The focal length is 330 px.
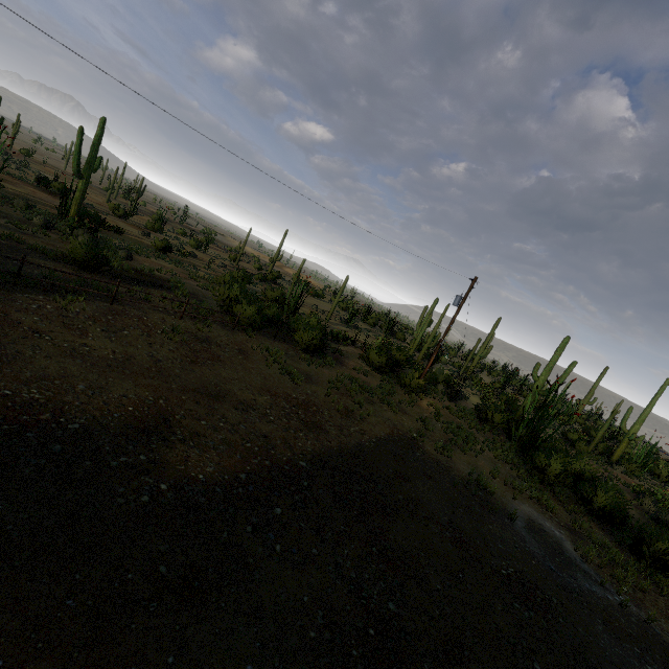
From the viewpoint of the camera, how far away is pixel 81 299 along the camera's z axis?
10.7 metres

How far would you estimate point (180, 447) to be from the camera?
6.49m

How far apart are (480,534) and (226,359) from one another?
9686 millimetres

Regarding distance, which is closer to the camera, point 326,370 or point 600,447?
point 326,370

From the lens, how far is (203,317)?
14383mm

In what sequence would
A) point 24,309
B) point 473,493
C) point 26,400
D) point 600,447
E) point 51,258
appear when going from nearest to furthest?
1. point 26,400
2. point 24,309
3. point 473,493
4. point 51,258
5. point 600,447

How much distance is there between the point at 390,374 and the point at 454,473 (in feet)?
31.8

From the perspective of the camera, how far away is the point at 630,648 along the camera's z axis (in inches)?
296

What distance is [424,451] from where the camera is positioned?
13.2 m

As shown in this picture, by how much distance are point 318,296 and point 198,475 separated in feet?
191

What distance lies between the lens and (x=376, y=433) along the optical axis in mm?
12531

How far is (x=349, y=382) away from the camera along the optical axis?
1720 centimetres

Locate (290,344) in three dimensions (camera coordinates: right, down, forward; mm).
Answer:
(-2440, 546, 18375)

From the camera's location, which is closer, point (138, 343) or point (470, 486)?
point (138, 343)

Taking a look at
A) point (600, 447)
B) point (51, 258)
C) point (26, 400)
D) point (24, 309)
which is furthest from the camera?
point (600, 447)

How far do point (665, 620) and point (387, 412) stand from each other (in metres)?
10.3

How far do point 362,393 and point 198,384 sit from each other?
8796mm

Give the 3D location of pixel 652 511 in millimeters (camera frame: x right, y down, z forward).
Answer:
(20994, 11686, 22062)

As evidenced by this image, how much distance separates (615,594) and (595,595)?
1288mm

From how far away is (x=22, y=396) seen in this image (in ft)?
19.1

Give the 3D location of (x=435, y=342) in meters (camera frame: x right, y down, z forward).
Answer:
(10.05, 0.78, 33.31)

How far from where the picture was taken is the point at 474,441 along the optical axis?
17.3m

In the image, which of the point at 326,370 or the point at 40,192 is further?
the point at 40,192
